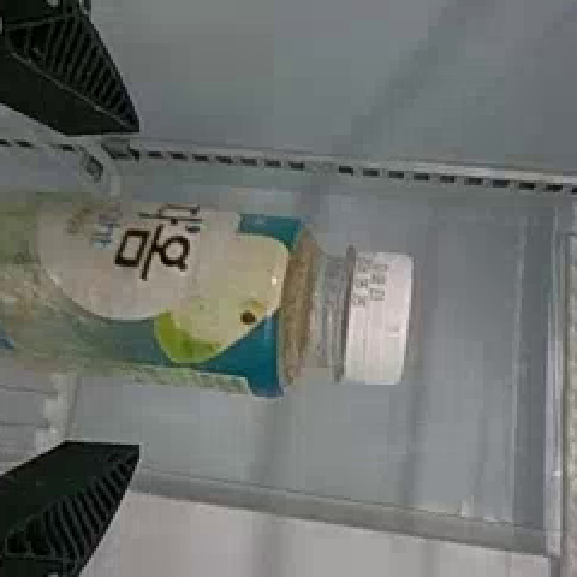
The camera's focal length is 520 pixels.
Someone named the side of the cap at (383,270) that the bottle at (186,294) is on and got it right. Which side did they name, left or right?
Left.
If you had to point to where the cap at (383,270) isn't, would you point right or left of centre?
Left.
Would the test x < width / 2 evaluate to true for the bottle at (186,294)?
Yes.
